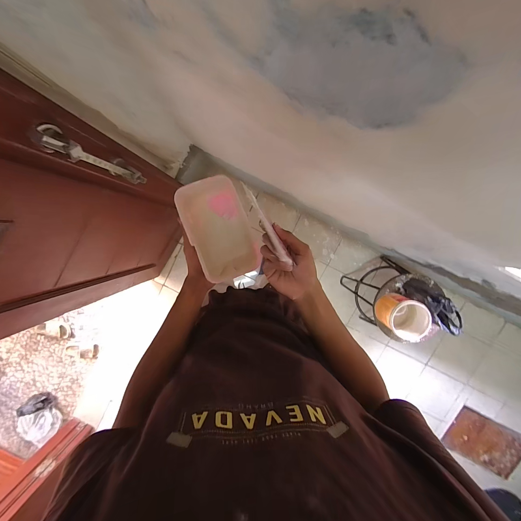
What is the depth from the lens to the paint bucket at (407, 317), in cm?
101.2
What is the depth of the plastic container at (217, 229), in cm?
47.2
